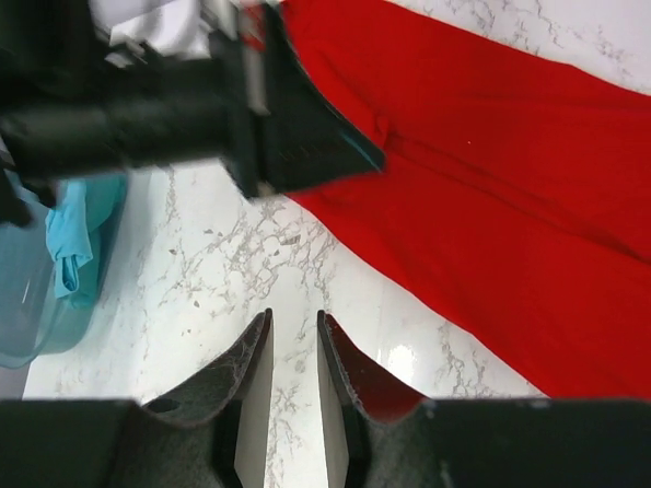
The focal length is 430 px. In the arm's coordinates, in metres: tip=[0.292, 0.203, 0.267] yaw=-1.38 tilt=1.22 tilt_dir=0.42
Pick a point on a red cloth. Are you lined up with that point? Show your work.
Red cloth: pixel (506, 210)
Spot straight below the gripper: (456, 362)
Gap right in the picture ≈ 0.056 m
Gap up in the picture ≈ 0.122 m
Picture right, in the arm's axes = (cos(yaw), sin(yaw)) = (cos(-1.38), sin(-1.38)) = (0.190, -0.982)
Picture up, in the arm's axes = (-sin(yaw), cos(yaw)) = (0.982, 0.190)
Move = gap right * picture right + gap up * picture up = 0.056 * (0.190, -0.982) + 0.122 * (0.982, 0.190) = (0.130, -0.032) m
Goal = tip + move = (0.292, 0.203) + (0.130, -0.032) = (0.422, 0.171) m
Length of the move = sqrt(0.130^2 + (-0.032)^2) = 0.134 m
Lined up (within 0.02 m)? 0.134 >= 0.02, so no
